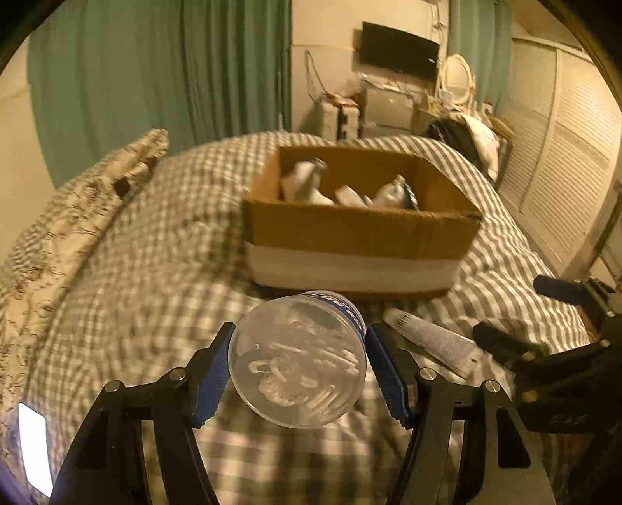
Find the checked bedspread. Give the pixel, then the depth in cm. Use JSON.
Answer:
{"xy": [136, 272], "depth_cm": 28.1}

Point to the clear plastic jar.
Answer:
(297,359)

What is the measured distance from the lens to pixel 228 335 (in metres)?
0.096

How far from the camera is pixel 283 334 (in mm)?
89

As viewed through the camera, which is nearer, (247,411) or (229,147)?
(247,411)

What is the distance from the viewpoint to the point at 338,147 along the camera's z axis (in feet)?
0.992

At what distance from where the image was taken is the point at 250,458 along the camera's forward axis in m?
0.097

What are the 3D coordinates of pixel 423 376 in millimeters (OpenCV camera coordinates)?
(41, 38, 68)

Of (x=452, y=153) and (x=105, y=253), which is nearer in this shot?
(x=105, y=253)

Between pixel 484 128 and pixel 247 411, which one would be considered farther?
pixel 484 128

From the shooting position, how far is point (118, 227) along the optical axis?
33.2 cm

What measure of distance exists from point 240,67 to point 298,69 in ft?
1.651

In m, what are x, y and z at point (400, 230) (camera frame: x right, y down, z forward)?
(0.078, -0.028, 0.176)

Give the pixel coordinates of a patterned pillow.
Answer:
(78,218)

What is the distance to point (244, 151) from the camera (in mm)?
397

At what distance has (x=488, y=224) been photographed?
286 millimetres

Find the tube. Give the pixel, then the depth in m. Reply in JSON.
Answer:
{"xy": [432, 342], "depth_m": 0.181}

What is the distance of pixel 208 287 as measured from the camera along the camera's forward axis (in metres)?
0.207

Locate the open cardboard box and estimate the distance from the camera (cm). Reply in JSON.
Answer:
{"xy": [362, 233], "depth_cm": 18.1}

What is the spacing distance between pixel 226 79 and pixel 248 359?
2.284 m

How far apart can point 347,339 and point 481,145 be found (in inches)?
51.47

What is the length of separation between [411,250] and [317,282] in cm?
9.0
